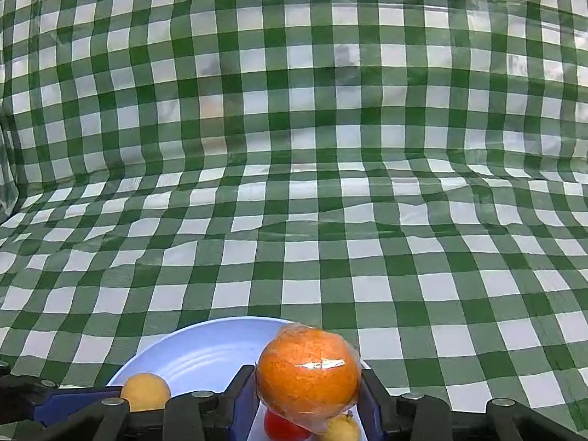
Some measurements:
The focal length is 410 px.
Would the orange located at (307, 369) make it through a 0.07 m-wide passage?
Yes.

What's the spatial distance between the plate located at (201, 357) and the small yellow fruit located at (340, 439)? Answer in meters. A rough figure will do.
Approximately 0.12 m.

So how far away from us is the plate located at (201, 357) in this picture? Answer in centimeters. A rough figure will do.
Approximately 30 cm.

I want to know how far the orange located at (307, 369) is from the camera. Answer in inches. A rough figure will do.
Approximately 5 in.

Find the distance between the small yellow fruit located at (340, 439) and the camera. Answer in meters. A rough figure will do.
Approximately 0.23 m.

